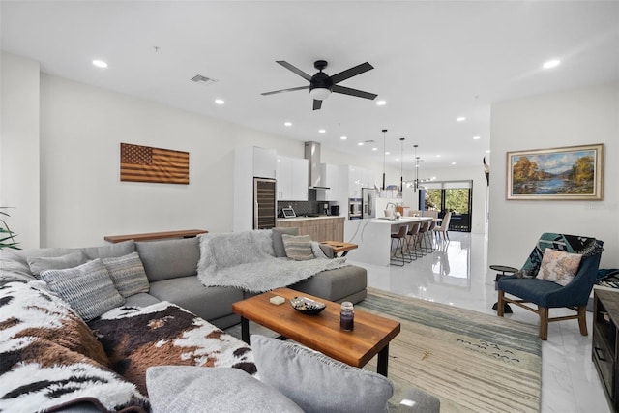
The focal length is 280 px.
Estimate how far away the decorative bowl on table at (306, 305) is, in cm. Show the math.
Endpoints: (290, 300), (323, 310)
Physical size: about 26.4 cm
Apparent size = sqrt((323 - 290)^2 + (310 - 300)^2) = 34 px
Depth = focal length * physical size / apparent size = 280 * 26.4 / 34 = 217.4 cm
